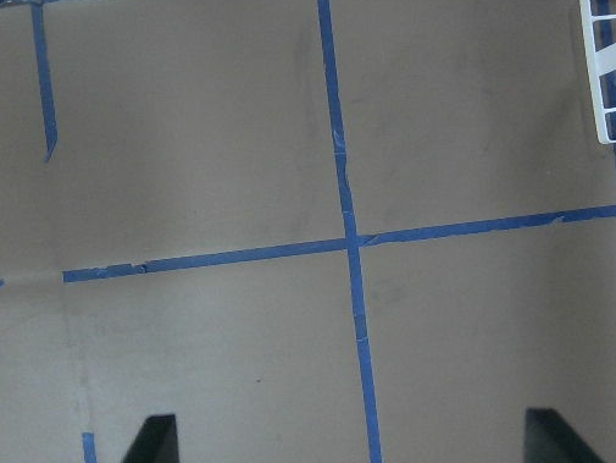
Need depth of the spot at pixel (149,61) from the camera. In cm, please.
Depth: 48.1 centimeters.
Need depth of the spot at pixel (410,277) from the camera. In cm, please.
Depth: 49.2 centimeters.
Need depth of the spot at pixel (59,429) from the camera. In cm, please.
Depth: 49.7 centimeters.
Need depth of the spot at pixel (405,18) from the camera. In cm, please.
Depth: 48.1 centimeters.
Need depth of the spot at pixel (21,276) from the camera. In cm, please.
Depth: 49.0 centimeters.
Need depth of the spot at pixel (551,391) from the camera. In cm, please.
Depth: 49.8 centimeters.
